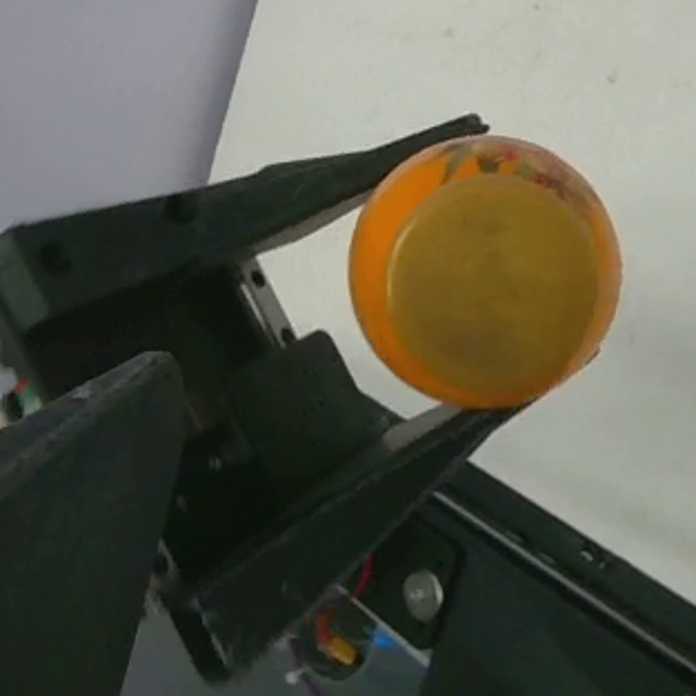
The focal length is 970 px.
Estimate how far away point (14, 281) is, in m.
0.209
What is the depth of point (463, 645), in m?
0.561
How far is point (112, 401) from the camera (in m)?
0.119
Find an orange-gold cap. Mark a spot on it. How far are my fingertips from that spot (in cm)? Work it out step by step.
Where the fingertips would meet: pixel (442, 368), depth ≈ 14.9 cm
Orange-gold cap: pixel (485, 245), depth ≈ 16.9 cm
Ahead = object depth - fingertip depth = 16.9 - 14.9 = 2.0 cm
Right of the fingertips ≈ 0.7 cm
Down from the fingertips ≈ -1.9 cm
Straight-line distance = √(ahead² + right² + down²) = √(2.0² + 0.7² + (-1.9)²) = 2.8 cm
